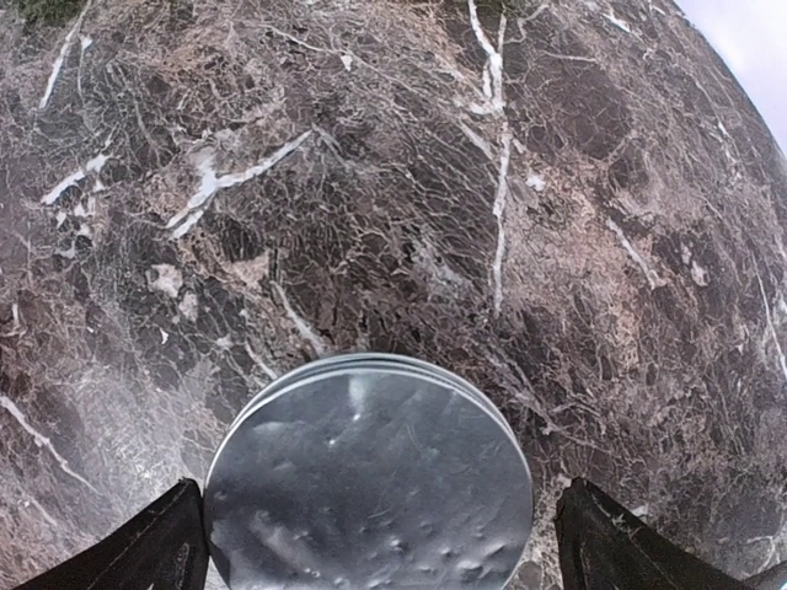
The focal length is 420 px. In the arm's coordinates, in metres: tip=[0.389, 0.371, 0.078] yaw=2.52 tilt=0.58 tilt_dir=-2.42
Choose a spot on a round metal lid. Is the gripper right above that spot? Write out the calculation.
Round metal lid: at (370, 472)
Going straight down, the gripper lands at: (383, 509)
Offset right in the picture ≈ -0.004 m
Offset up in the picture ≈ 0.011 m
Picture right, in the arm's axes = (cos(yaw), sin(yaw)) = (cos(2.52), sin(2.52)) = (-0.813, 0.582)
Picture up, in the arm's axes = (-sin(yaw), cos(yaw)) = (-0.582, -0.813)
Move = offset right × picture right + offset up × picture up = -0.004 × (-0.813, 0.582) + 0.011 × (-0.582, -0.813) = (-0.003, -0.011) m
Target = tip + move = (0.389, 0.371) + (-0.003, -0.011) = (0.386, 0.360) m
Length of the move = √((-0.003)² + (-0.011)²) = 0.011 m
Lined up (within 0.02 m)? 0.011 < 0.02, so yes
